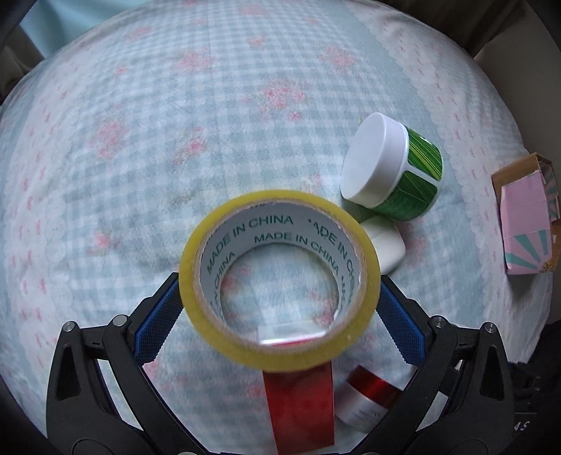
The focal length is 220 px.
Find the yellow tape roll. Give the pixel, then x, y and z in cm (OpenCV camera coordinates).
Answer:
(278, 280), at (-0.1, 4.5, 14.4)

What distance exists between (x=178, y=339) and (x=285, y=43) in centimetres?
31.4

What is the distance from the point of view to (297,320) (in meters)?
0.140

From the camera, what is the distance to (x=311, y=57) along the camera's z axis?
0.197 m

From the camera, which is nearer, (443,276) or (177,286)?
(177,286)

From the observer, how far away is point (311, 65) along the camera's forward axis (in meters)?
0.193

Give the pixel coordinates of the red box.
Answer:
(298, 407)

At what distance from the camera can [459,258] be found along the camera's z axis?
0.172 metres

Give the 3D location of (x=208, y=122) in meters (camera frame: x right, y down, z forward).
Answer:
(-0.059, -0.076, 0.160)

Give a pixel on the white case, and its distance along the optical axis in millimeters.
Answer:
(385, 246), 144 millimeters

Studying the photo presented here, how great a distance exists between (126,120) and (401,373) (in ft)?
1.146

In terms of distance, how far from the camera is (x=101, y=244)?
0.126m

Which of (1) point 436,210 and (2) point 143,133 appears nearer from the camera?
(2) point 143,133

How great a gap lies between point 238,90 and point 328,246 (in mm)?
156

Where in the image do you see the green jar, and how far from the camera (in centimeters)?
(392, 168), 11.3 centimeters

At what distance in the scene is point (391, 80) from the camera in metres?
0.212

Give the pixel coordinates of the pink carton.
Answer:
(526, 228)

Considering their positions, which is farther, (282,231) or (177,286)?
(282,231)

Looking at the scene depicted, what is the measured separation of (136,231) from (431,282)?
0.846 feet

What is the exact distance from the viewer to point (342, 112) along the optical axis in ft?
0.602

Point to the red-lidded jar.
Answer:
[368,399]

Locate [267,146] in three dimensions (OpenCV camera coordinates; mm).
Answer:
(-10, -53, 163)

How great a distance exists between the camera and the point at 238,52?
18.5cm
